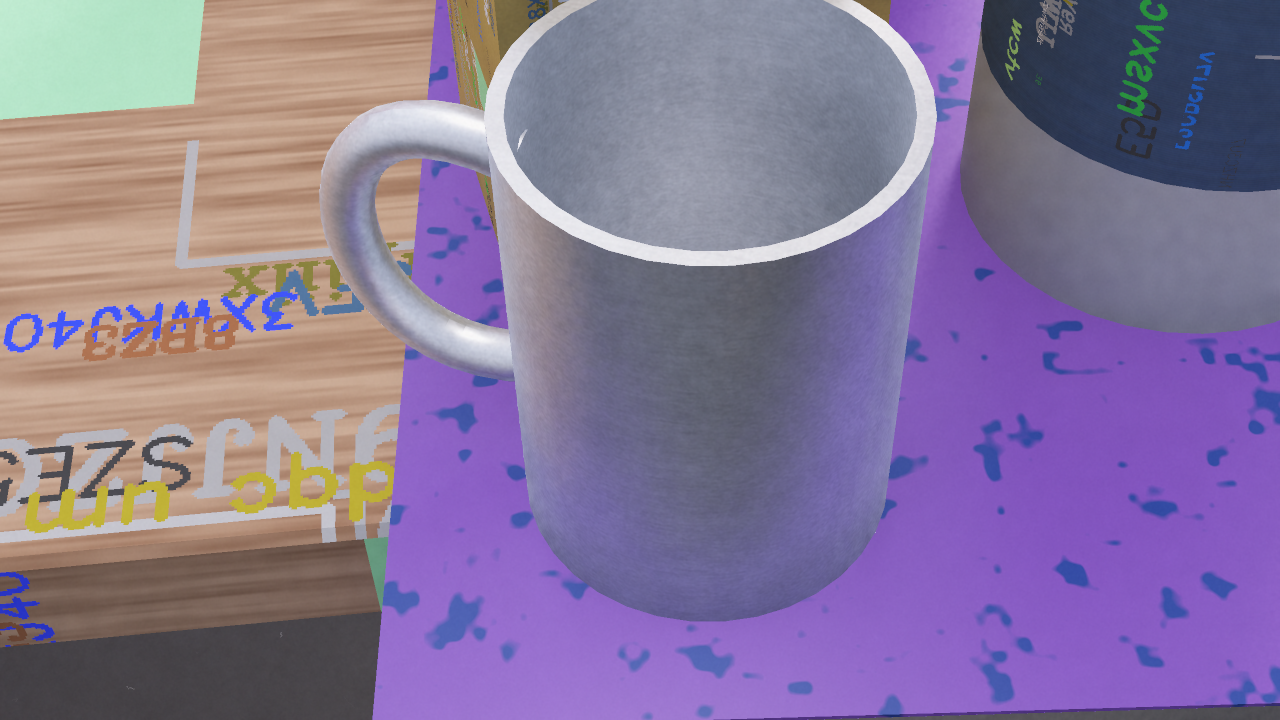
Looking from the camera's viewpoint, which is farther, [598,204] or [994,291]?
[994,291]

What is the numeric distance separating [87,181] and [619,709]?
0.18 meters

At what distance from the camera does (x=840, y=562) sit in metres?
0.33

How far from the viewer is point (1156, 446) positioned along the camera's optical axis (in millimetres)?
348

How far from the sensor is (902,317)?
29.0 cm

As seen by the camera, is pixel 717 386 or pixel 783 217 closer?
pixel 717 386

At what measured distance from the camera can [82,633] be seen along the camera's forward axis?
356 mm

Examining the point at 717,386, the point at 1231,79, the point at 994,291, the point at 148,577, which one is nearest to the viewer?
the point at 717,386

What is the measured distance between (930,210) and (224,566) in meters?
0.17

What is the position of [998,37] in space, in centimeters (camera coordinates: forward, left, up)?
(35.3, -7.1, 6.4)

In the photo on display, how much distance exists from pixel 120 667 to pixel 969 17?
0.84m

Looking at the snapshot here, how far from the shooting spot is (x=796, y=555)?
0.31 m

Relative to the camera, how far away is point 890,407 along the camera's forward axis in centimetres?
30.7

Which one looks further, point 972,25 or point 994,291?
point 972,25

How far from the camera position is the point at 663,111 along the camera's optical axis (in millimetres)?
319

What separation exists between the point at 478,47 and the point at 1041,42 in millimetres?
107

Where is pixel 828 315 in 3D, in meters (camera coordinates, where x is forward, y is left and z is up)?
(0.269, -0.028, 0.007)

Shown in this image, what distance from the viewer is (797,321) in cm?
26.6

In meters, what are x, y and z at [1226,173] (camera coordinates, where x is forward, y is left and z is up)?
(0.333, -0.109, 0.035)

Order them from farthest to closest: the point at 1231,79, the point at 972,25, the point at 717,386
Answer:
the point at 972,25
the point at 1231,79
the point at 717,386

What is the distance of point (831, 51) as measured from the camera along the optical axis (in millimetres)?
299

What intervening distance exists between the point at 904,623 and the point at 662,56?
0.361ft

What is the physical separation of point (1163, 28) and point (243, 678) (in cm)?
90.3
